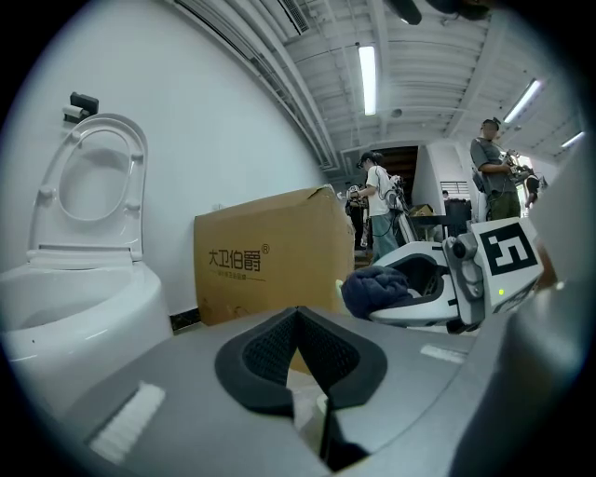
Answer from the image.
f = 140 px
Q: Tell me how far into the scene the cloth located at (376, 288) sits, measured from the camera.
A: 12.9 cm
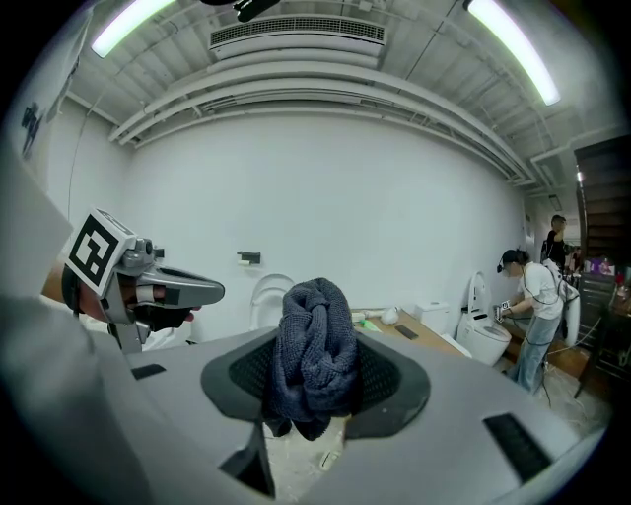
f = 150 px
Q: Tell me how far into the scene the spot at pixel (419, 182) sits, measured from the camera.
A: 117.6 cm
